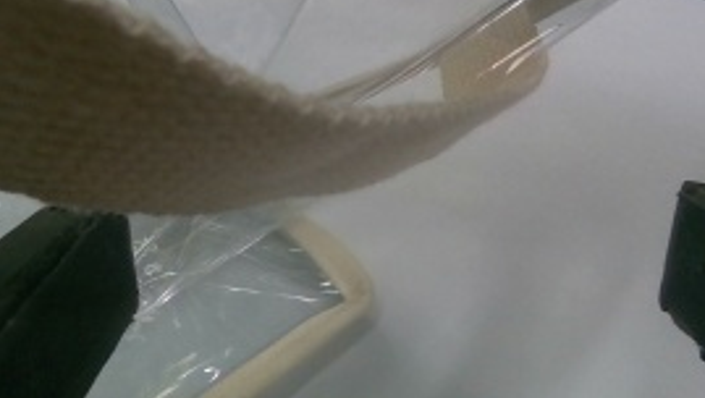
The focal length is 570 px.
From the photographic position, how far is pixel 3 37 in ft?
0.12

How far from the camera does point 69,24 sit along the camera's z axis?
0.04 metres

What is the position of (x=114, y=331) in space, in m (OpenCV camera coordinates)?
(-0.035, 0.020, 0.085)

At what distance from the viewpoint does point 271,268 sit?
0.19m

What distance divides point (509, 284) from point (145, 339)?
0.13 meters

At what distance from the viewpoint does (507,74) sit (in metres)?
0.13

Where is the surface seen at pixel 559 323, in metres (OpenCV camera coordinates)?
(0.072, 0.043, 0.202)

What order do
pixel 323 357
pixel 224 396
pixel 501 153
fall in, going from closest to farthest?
pixel 224 396 → pixel 323 357 → pixel 501 153

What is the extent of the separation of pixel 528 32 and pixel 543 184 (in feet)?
0.47

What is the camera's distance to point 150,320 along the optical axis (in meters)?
0.17

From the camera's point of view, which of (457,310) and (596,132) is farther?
(596,132)

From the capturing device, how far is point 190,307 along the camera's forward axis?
0.567 ft

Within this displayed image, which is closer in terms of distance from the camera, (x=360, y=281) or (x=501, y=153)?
(x=360, y=281)

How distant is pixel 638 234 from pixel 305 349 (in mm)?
163

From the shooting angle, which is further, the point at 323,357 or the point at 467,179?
the point at 467,179

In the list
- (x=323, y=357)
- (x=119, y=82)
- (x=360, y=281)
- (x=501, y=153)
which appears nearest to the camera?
(x=119, y=82)

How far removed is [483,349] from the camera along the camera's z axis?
0.19 metres

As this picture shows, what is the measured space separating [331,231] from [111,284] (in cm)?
13.2

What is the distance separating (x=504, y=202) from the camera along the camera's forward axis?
24.4cm

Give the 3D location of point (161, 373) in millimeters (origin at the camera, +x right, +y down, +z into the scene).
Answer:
(-52, 48, 156)

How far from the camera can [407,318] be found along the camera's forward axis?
0.19 m

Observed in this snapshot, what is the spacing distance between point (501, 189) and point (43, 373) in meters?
0.21

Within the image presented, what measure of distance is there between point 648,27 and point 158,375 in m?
0.44
